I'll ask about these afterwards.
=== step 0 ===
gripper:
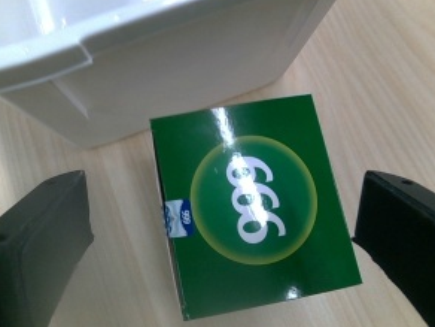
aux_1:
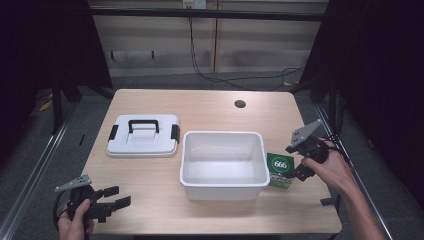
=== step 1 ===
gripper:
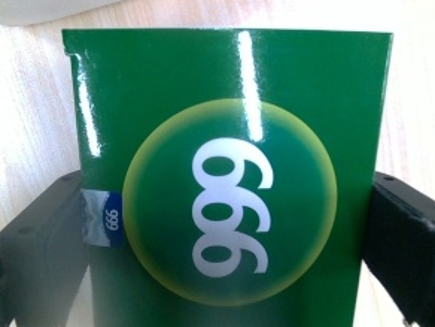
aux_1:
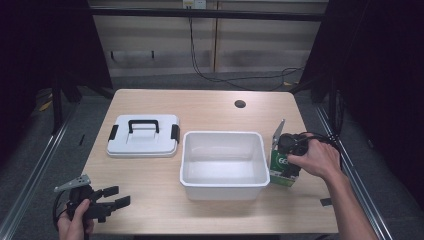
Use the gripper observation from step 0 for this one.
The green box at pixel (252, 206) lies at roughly 5.4 in from the camera.
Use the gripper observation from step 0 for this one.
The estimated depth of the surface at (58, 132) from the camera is 6.4 in.
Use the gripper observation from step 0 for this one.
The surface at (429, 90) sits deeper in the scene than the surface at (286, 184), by 3.8 in.
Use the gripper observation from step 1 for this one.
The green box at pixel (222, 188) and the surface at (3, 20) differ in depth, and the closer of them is the green box at pixel (222, 188).
